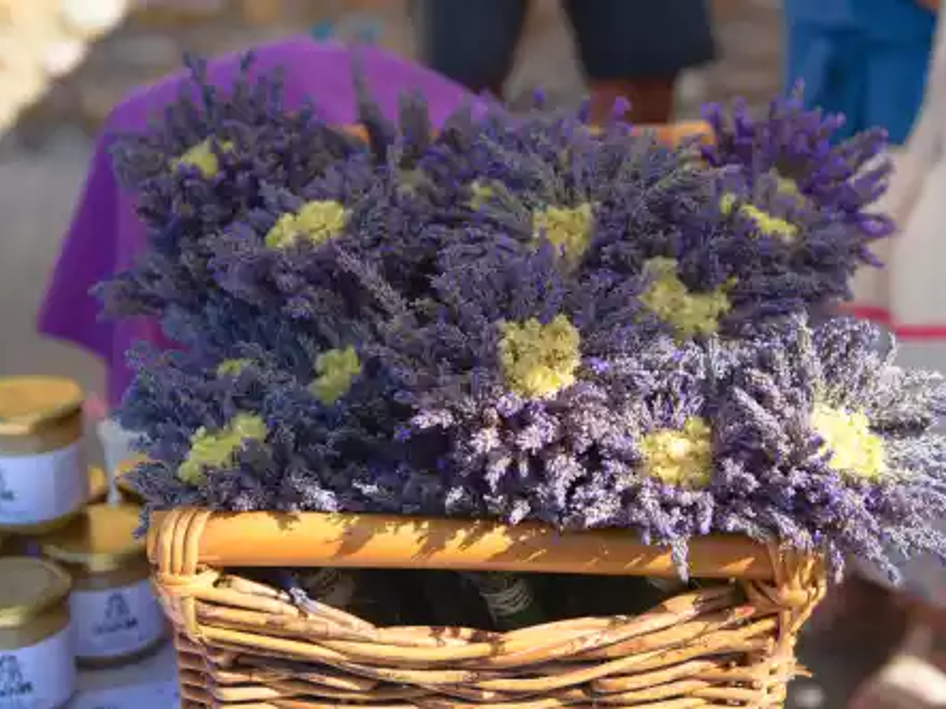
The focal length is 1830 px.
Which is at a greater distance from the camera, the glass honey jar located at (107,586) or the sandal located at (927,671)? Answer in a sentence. I think the sandal.
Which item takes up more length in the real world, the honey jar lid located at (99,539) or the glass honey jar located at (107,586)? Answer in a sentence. The glass honey jar is the bigger object.
